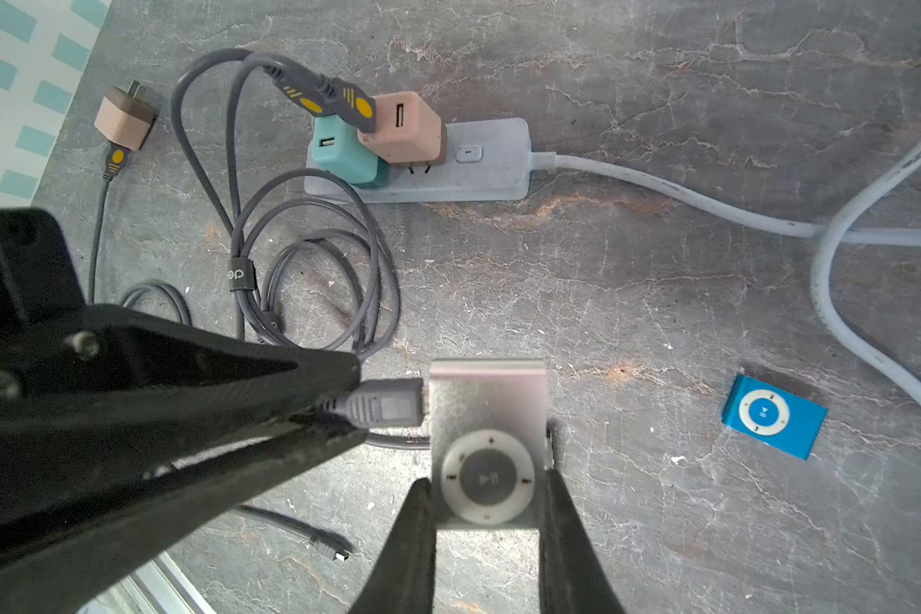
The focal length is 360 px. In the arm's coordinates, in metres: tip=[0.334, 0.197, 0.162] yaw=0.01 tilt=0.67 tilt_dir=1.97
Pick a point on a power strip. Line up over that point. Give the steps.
Power strip: at (483, 171)
Spot straight below the gripper: (480, 508)
Offset right in the image ≈ -0.033 m
Offset up in the image ≈ 0.151 m
Image right, in the arm's axes = (cos(yaw), sin(yaw)) = (cos(0.01), sin(0.01)) = (1.000, 0.010)
Image up, in the arm's axes = (-sin(yaw), cos(yaw)) = (-0.010, 1.000)
Move = offset right * image right + offset up * image up = -0.033 * (1.000, 0.010) + 0.151 * (-0.010, 1.000) = (-0.035, 0.151) m
Goal = tip + move = (0.334, 0.197) + (-0.035, 0.151) = (0.299, 0.348) m
Length of the move = sqrt((-0.035)^2 + 0.151^2) = 0.155 m
Lined up already (within 0.02 m)? 0.155 >= 0.02, so no
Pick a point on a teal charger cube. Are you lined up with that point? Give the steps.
Teal charger cube: at (338, 151)
Spot straight below the gripper: (480, 508)
Offset right in the image ≈ -0.110 m
Offset up in the image ≈ 0.151 m
Image right, in the arm's axes = (cos(yaw), sin(yaw)) = (cos(0.01), sin(0.01)) = (1.000, 0.010)
Image up, in the arm's axes = (-sin(yaw), cos(yaw)) = (-0.010, 1.000)
Move = offset right * image right + offset up * image up = -0.110 * (1.000, 0.010) + 0.151 * (-0.010, 1.000) = (-0.112, 0.150) m
Goal = tip + move = (0.334, 0.197) + (-0.112, 0.150) = (0.222, 0.347) m
Length of the move = sqrt((-0.112)^2 + 0.150^2) = 0.187 m
Lined up (within 0.02 m)? 0.187 >= 0.02, so no
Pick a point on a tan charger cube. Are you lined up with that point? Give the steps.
Tan charger cube: at (408, 138)
Spot straight below the gripper: (480, 508)
Offset right in the image ≈ -0.065 m
Offset up in the image ≈ 0.154 m
Image right, in the arm's axes = (cos(yaw), sin(yaw)) = (cos(0.01), sin(0.01)) = (1.000, 0.010)
Image up, in the arm's axes = (-sin(yaw), cos(yaw)) = (-0.010, 1.000)
Move = offset right * image right + offset up * image up = -0.065 * (1.000, 0.010) + 0.154 * (-0.010, 1.000) = (-0.067, 0.153) m
Goal = tip + move = (0.334, 0.197) + (-0.067, 0.153) = (0.267, 0.350) m
Length of the move = sqrt((-0.067)^2 + 0.153^2) = 0.167 m
Lined up (within 0.02 m)? 0.167 >= 0.02, so no
